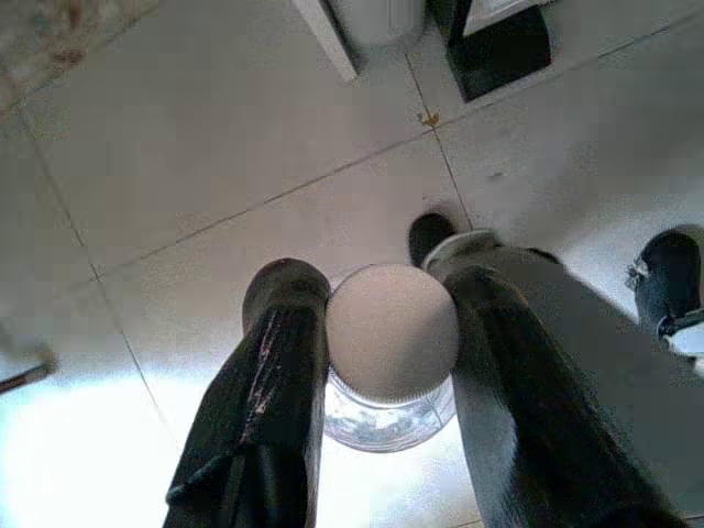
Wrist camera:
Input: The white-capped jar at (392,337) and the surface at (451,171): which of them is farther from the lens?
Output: the surface at (451,171)
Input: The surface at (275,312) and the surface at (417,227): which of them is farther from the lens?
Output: the surface at (417,227)
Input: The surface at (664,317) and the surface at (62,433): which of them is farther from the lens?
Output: the surface at (62,433)
